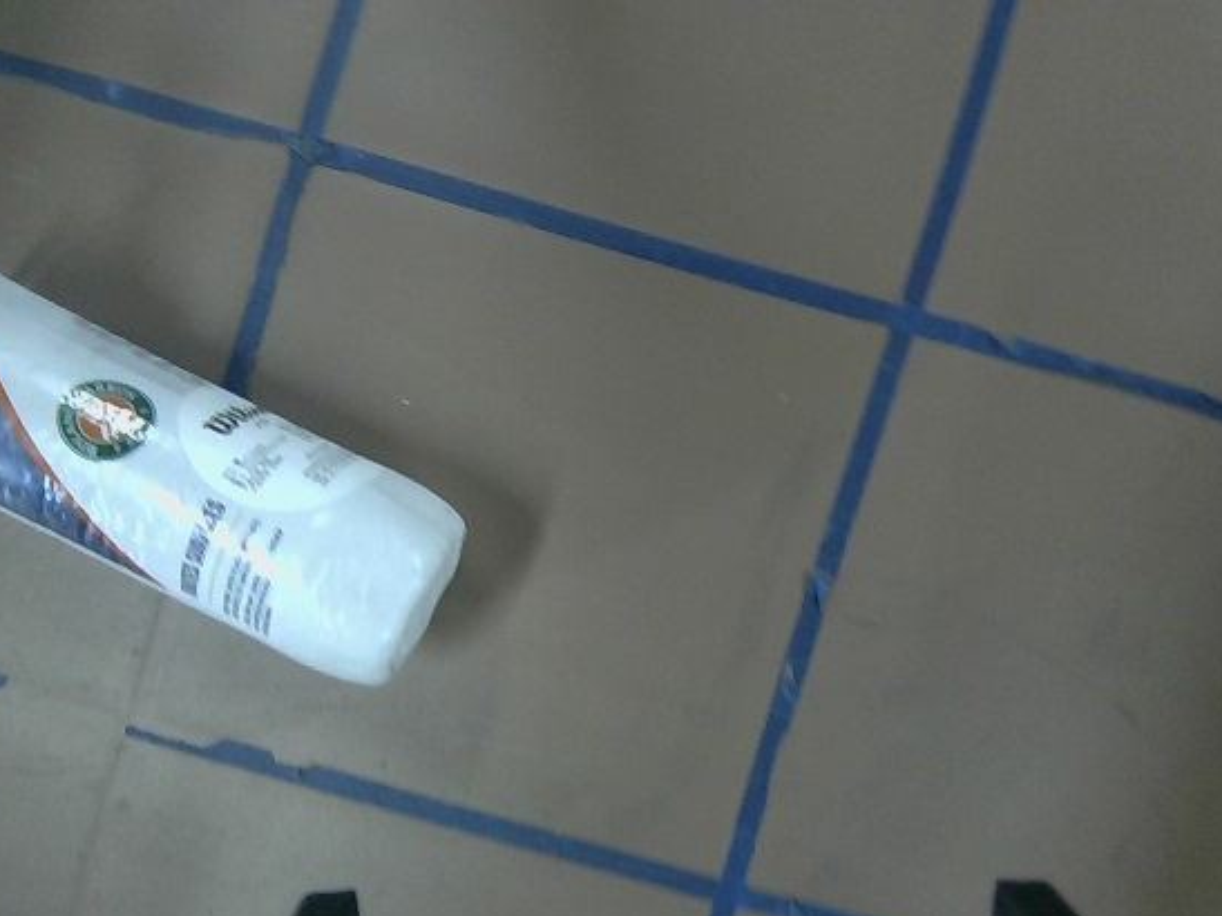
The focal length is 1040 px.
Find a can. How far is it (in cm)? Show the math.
Pixel: (298, 541)
Endpoints: (95, 554), (186, 372)
Span in pixels = √((186 - 95)² + (554 - 372)²) = 203 px
Physical span ≈ 6.9 cm
Distance = focal length · physical span / span in pixels = 1040 · 6.9 / 203 = 35.3 cm
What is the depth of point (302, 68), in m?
0.400
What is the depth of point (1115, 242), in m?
0.397
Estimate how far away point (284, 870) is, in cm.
41.7
